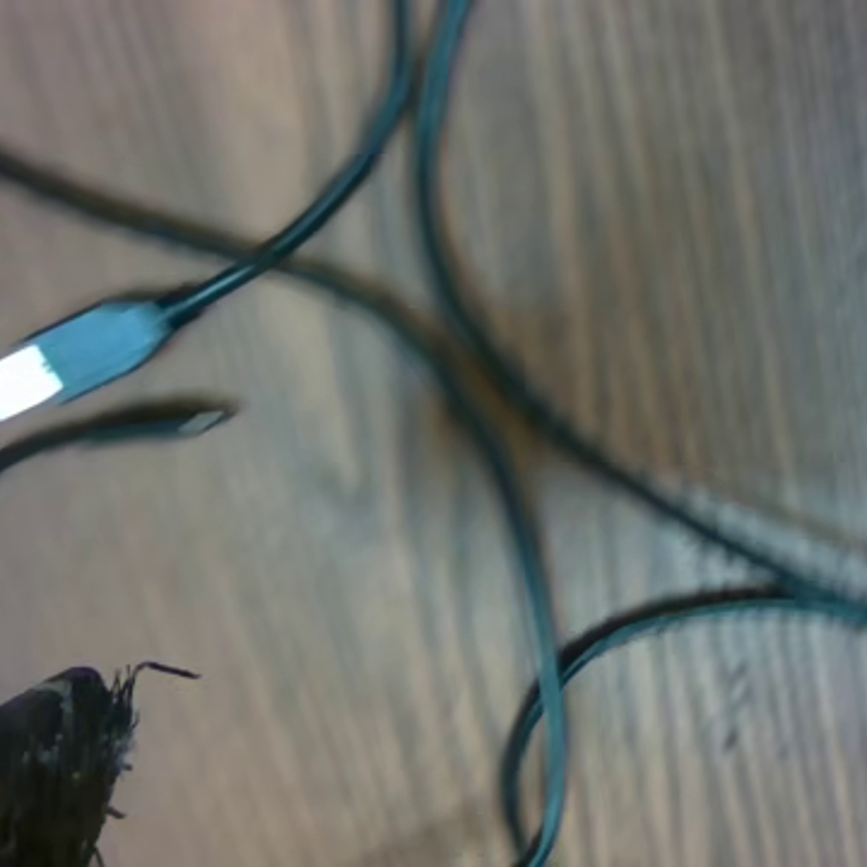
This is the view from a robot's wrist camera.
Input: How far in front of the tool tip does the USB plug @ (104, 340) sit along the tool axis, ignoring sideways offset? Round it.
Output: 10 centimetres.
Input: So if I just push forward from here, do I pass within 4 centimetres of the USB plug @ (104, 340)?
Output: No.
